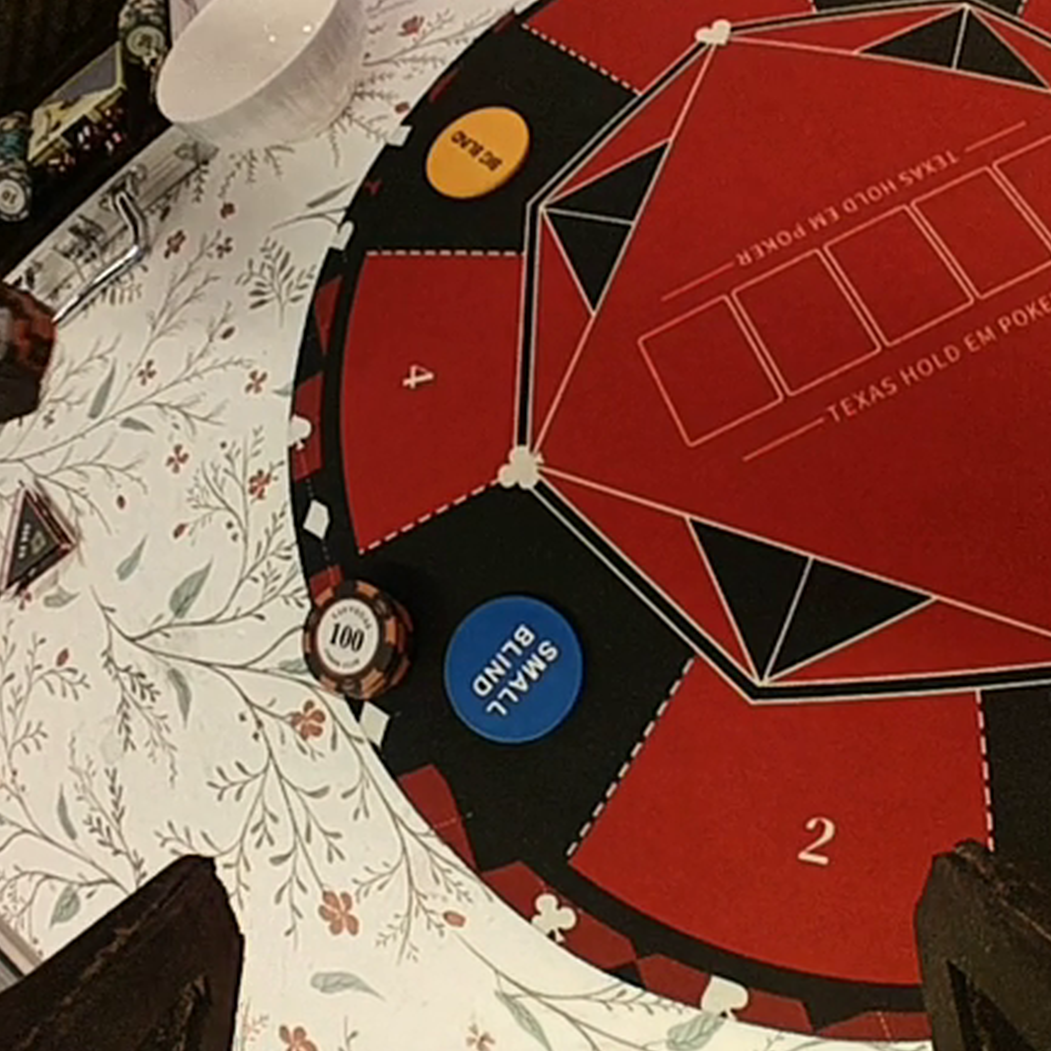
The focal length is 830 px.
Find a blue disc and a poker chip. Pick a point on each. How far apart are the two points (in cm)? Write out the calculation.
Blue disc: pixel (510, 658), depth: about 26.7 cm
Poker chip: pixel (355, 632), depth: about 27.5 cm
Difference in the image plane: about 5.5 cm
Depth difference = 27.5 - 26.7 = 0.8 cm
Straight-line distance = sqrt(difference in the image plane^2 + depth difference^2) = sqrt(5.5^2 + 0.8^2) = 5.6 cm
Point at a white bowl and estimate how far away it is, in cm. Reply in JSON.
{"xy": [268, 88], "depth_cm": 32.3}
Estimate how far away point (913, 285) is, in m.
0.26
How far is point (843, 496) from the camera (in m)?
0.25
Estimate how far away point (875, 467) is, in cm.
24.7
